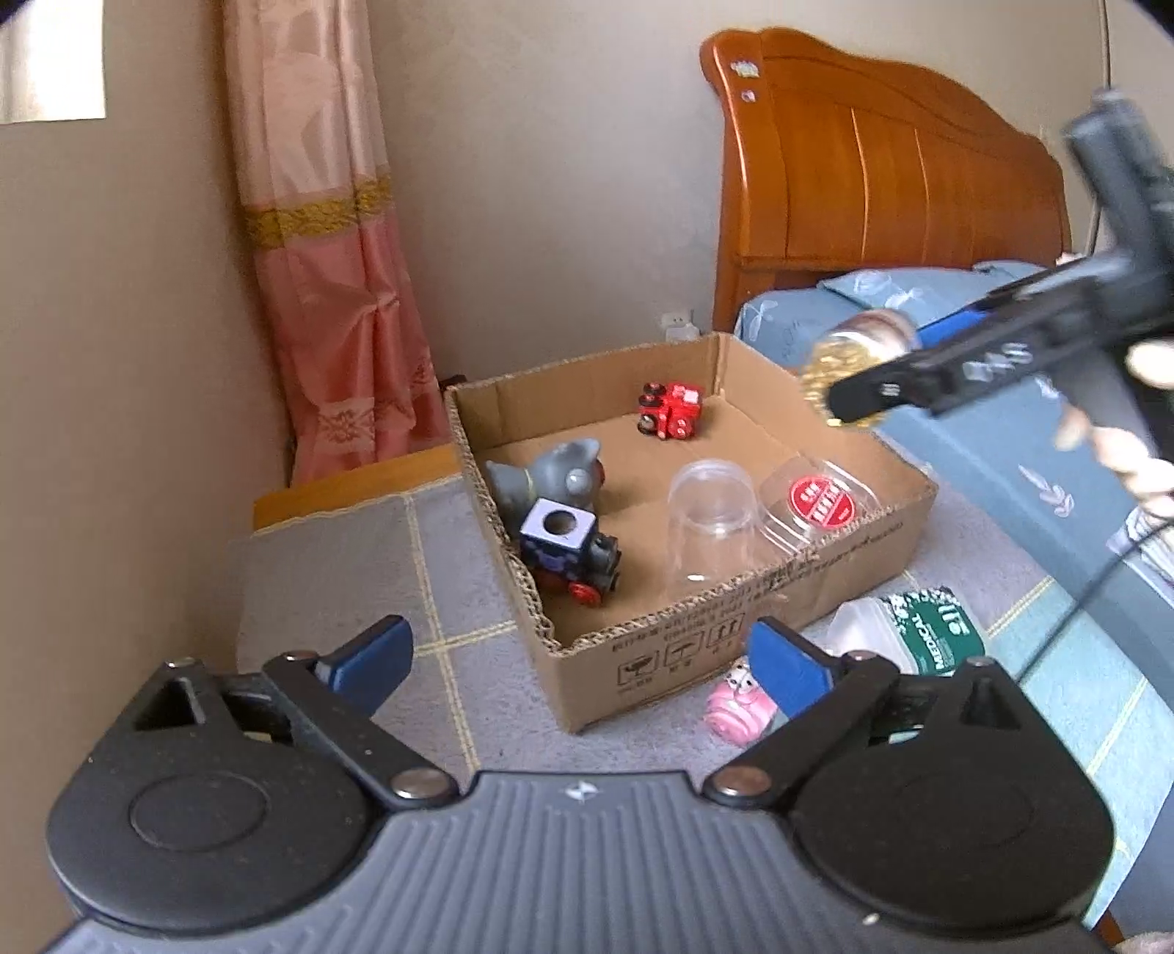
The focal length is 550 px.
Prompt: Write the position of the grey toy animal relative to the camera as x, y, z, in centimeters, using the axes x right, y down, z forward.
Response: [-0.8, -1.1, 32.6]

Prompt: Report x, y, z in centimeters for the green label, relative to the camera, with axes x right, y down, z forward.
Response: [19.3, 7.0, 25.2]

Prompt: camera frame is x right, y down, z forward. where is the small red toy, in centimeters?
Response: [7.0, -6.7, 42.8]

